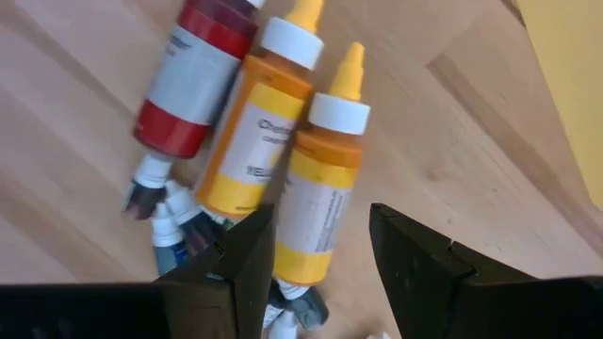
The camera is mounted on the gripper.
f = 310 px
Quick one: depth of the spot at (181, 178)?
Looks like 18.3 cm.
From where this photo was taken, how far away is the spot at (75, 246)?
I'd say 20.7 cm.
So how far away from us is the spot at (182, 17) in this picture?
The camera is 13.3 cm from the spot at (182, 17).
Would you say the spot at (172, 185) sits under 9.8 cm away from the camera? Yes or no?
No
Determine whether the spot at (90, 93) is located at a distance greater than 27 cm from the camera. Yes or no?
No
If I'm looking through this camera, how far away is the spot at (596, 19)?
Somewhere near 14.0 cm.
